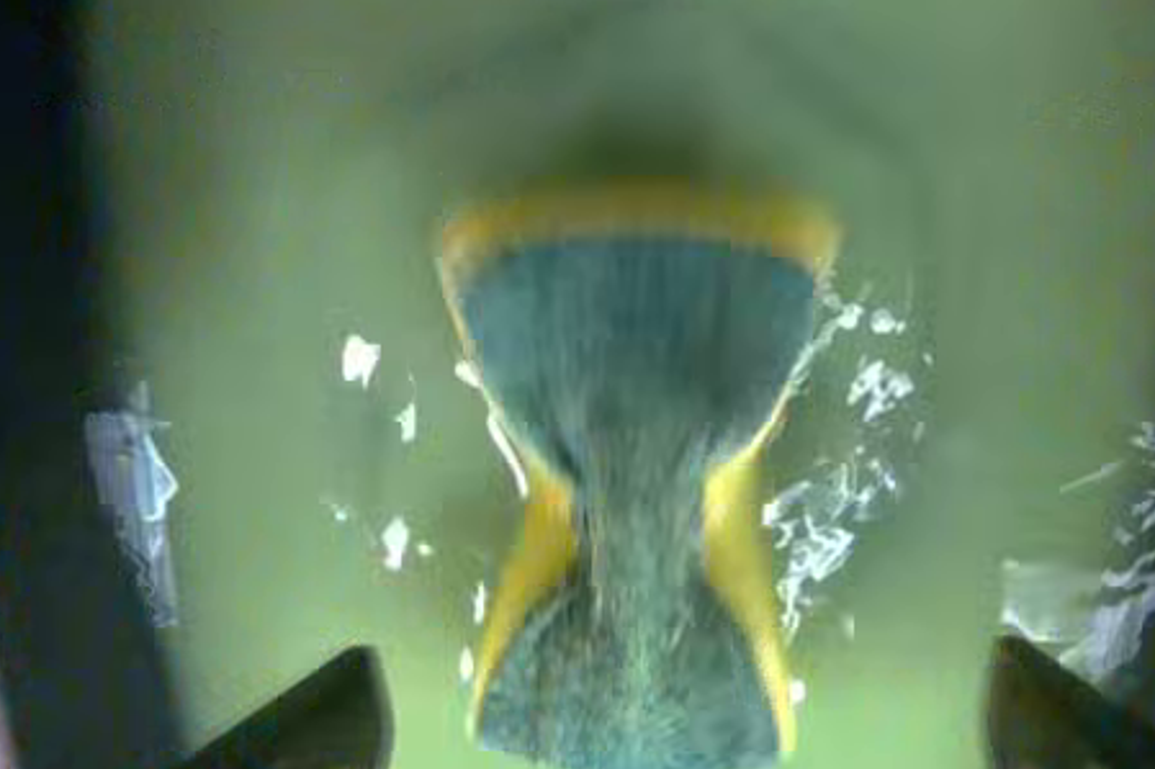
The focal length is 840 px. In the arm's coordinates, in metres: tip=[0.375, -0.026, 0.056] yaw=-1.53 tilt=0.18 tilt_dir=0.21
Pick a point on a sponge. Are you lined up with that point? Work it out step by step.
Sponge: pixel (634, 520)
Spot straight below the gripper: (693, 555)
Error right in the picture: about -0.009 m
Error up in the picture: about 0.005 m
Picture right, in the arm's axes = (cos(yaw), sin(yaw)) = (cos(-1.53), sin(-1.53)) = (0.041, -0.999)
Picture up, in the arm's axes = (-sin(yaw), cos(yaw)) = (0.999, 0.041)
Move = error right * picture right + error up * picture up = -0.009 * (0.041, -0.999) + 0.005 * (0.999, 0.041) = (0.005, 0.009) m
Target = tip + move = (0.375, -0.026) + (0.005, 0.009) = (0.380, -0.017) m
Length of the move = sqrt(0.005^2 + 0.009^2) = 0.010 m
Lined up (within 0.02 m)? 0.010 < 0.02, so yes
